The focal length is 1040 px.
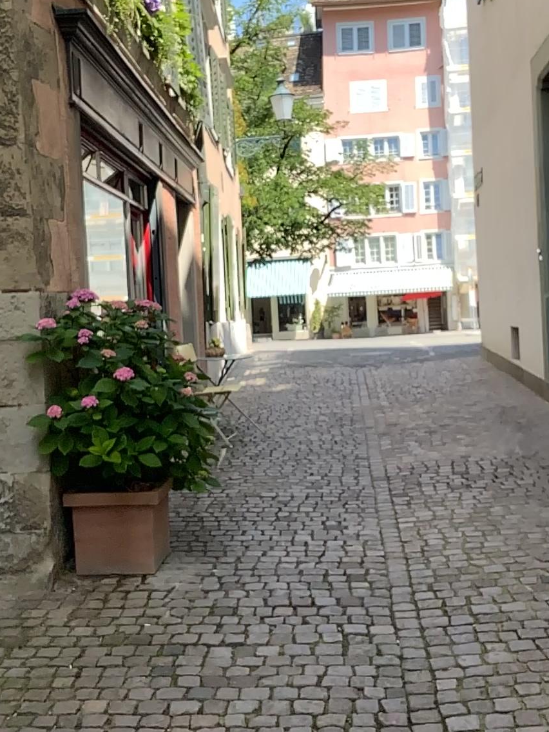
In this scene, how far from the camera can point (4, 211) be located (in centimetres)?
474

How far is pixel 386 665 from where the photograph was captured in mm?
3678

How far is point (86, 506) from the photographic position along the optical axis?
15.6 feet

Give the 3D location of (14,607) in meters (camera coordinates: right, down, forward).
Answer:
(-1.09, 1.01, 4.38)

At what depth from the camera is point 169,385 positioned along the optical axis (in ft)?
16.2

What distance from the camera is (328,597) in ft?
14.4

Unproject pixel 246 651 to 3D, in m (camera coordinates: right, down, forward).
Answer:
(-0.10, 1.05, 3.87)

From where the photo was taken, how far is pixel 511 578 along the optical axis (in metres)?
4.49

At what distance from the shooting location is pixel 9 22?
16.0ft

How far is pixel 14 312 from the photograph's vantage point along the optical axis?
4.75m

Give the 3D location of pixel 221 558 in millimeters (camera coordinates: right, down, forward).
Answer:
(-248, 916, 4957)

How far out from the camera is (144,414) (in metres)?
4.86
